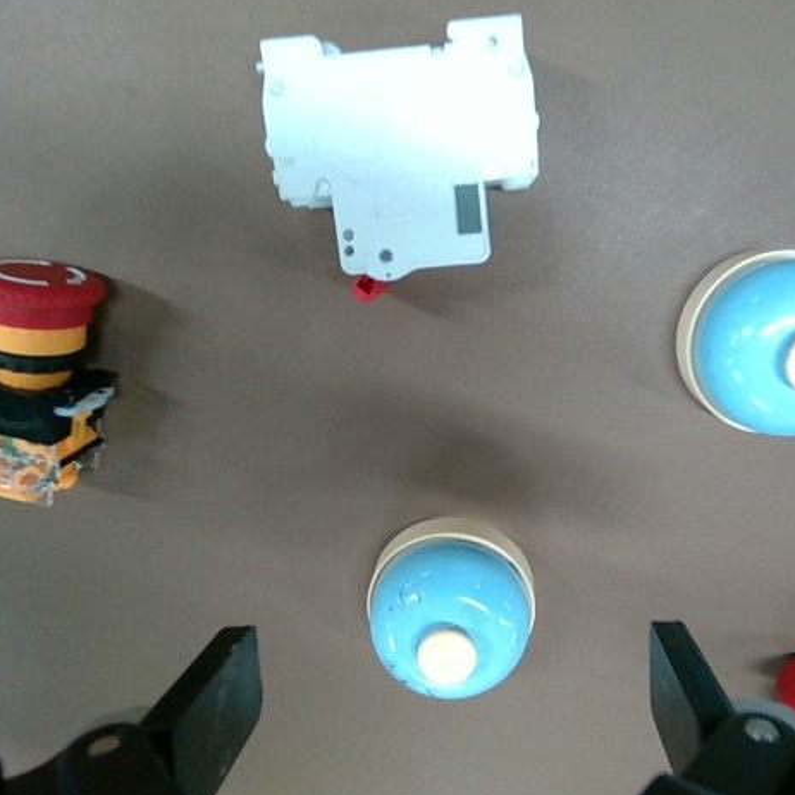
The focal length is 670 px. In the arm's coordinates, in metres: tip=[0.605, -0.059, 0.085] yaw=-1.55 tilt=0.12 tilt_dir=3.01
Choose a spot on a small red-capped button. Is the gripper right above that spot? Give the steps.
Small red-capped button: at (33, 295)
Going straight down, the gripper lands at: (470, 495)
Offset right in the image: about -0.130 m
Offset up in the image: about 0.080 m
Image right, in the arm's axes = (cos(yaw), sin(yaw)) = (cos(-1.55), sin(-1.55)) = (0.021, -1.000)
Image up, in the arm's axes = (-sin(yaw), cos(yaw)) = (1.000, 0.021)
Move = offset right * image right + offset up * image up = -0.130 * (0.021, -1.000) + 0.080 * (1.000, 0.021) = (0.077, 0.132) m
Goal = tip + move = (0.605, -0.059) + (0.077, 0.132) = (0.682, 0.073) m
Distance to move = sqrt(0.077^2 + 0.132^2) = 0.153 m
Lined up (within 0.02 m)? 0.153 >= 0.02, so no
